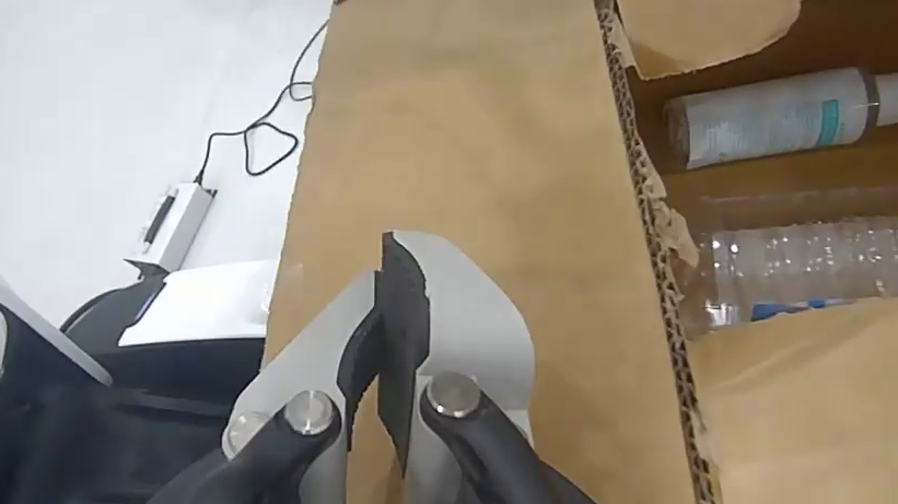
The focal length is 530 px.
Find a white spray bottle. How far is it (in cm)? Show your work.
Pixel: (803, 117)
Edge pixels: (812, 73), (824, 147)
Span in pixels = sqrt((824 - 812)**2 + (147 - 73)**2) = 75 px
True span ~ 3.7 cm
Distance = focal length * true span / span in pixels = 530 * 3.7 / 75 = 26.1 cm
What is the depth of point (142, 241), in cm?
129.5
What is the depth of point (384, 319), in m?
0.114
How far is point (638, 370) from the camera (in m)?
0.114
